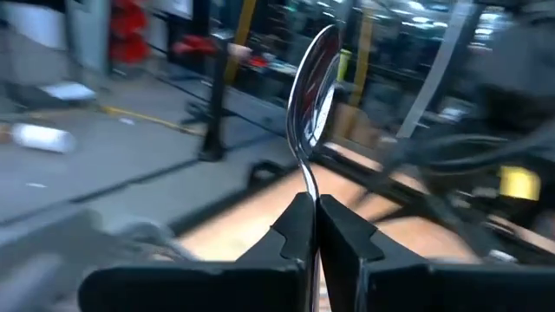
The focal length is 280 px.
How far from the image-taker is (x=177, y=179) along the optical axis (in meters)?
2.055

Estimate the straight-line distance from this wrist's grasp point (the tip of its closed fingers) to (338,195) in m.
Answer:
0.525

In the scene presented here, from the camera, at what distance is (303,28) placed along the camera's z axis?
337.3cm

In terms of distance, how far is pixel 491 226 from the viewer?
59.8 cm

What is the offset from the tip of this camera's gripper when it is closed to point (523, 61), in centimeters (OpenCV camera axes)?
(16.5, -9.0, 9.0)

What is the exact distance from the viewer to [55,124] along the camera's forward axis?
2.350 m

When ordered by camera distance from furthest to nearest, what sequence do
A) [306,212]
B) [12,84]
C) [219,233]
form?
[12,84] > [219,233] > [306,212]

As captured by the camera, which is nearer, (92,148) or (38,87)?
(92,148)

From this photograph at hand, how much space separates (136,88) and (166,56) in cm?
86.0

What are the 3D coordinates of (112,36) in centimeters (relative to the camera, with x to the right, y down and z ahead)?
(-202.9, -148.0, 336.2)

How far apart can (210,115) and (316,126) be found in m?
2.263

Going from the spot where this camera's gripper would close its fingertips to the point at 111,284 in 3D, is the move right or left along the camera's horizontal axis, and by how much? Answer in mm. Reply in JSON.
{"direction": "left", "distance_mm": 31}

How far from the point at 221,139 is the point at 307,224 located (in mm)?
2394

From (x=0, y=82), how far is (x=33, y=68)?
461 mm

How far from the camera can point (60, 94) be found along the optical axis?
2633mm

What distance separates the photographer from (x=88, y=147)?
215.4 cm

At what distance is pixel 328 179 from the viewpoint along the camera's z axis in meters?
0.668

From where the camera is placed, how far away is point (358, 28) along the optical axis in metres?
3.141

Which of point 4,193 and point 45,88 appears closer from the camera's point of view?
point 4,193

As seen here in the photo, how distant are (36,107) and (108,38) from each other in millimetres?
1275

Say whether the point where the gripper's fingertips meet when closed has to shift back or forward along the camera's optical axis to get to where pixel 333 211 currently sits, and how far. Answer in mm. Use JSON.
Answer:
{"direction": "back", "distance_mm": 23}

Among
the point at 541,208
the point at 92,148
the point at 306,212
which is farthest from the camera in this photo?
the point at 92,148

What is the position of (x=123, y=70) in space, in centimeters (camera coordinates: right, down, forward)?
(-203.5, -115.2, 362.2)

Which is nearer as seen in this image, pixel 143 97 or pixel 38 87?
pixel 38 87

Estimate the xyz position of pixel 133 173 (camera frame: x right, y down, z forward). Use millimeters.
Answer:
(-1045, 105, 1998)

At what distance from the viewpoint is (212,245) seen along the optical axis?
41.2 centimetres

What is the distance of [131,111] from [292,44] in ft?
6.580
